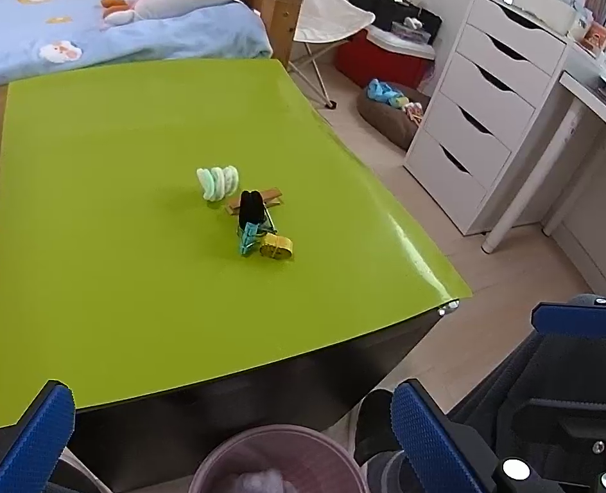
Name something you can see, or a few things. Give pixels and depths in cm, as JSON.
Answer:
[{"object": "green table", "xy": [114, 255], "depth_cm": 31.8}, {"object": "mint-green roll", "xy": [218, 183], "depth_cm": 37.7}, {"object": "round pink trash bin", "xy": [348, 492], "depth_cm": 42.0}, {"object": "white wad", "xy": [261, 486], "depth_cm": 50.6}]

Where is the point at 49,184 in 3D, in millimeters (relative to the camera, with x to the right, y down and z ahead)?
(-267, -72, 357)

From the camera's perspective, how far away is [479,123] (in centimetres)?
105.0

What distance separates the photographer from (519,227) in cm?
135.4

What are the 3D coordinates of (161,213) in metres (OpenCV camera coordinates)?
(-0.137, -0.034, 0.367)

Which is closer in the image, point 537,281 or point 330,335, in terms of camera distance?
point 330,335

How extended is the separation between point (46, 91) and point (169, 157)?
0.28m

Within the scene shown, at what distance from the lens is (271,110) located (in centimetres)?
57.3

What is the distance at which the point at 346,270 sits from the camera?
0.38 metres

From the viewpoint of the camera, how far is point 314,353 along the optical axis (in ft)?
1.02

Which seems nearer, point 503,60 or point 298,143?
point 298,143

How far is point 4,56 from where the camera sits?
0.49 m

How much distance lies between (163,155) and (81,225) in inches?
5.56

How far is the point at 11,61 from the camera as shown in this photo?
1.612 ft

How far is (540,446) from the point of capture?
25.7 centimetres

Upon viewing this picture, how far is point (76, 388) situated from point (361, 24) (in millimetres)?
1480

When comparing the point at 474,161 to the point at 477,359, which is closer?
the point at 477,359

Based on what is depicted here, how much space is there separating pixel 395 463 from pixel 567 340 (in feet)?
1.04
